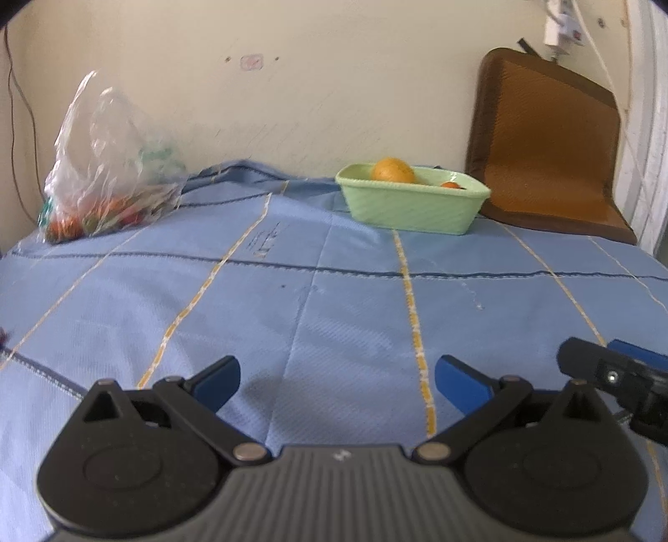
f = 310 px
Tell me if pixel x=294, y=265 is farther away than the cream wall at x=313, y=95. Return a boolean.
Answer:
False
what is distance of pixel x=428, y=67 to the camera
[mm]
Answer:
381mm
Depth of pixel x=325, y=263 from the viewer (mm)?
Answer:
266mm
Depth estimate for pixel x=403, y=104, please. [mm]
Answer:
418mm
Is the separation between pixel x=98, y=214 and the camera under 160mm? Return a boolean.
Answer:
False
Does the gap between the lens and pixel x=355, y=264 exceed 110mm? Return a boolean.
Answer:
True
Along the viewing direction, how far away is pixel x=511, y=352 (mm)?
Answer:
176mm
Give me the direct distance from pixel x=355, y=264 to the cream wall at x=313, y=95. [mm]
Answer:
313mm
